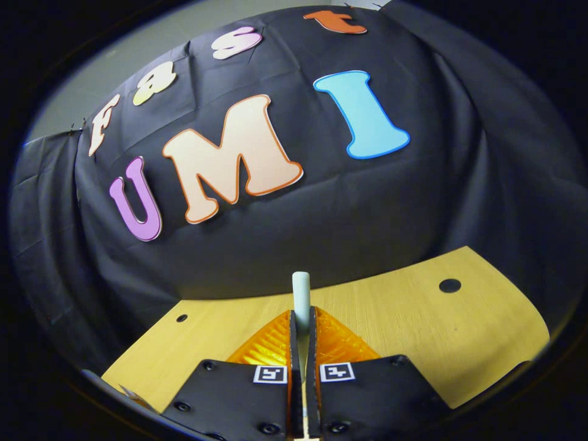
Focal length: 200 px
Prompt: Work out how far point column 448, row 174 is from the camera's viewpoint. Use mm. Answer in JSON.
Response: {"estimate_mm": 412}

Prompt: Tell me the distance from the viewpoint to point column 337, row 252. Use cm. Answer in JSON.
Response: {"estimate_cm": 51}

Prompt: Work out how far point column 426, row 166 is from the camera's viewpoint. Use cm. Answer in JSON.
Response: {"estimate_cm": 41}

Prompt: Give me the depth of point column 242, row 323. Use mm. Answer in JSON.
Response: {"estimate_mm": 475}

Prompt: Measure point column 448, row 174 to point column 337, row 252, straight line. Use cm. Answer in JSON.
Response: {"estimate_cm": 41}

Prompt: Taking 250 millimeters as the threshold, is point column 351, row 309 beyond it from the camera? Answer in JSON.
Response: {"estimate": true}

